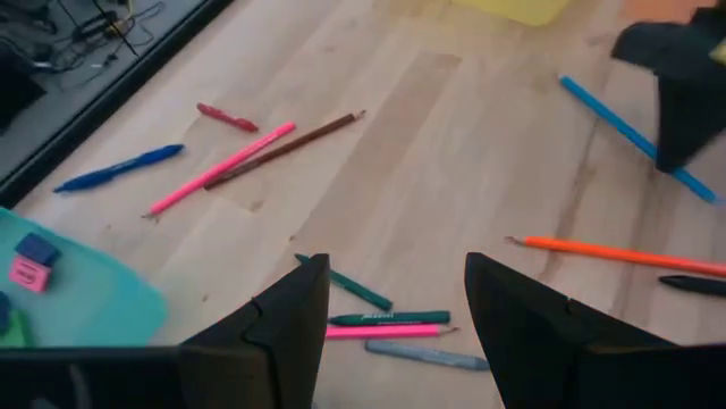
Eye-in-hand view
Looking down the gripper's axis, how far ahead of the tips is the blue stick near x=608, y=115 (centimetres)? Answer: Roughly 23.3 cm
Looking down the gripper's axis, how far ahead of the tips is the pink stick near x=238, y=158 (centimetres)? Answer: Roughly 25.9 cm
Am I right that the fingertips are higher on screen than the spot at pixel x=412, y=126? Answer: No
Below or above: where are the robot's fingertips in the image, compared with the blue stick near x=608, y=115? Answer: Below
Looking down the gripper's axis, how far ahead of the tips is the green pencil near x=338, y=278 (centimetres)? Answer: Roughly 15.1 cm
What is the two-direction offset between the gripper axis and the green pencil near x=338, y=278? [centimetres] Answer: 3.2 cm to the left, 9.3 cm down
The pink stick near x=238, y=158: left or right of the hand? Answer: Left
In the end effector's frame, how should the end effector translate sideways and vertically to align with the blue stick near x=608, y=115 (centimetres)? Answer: 20.3 cm to the right, 2.3 cm up
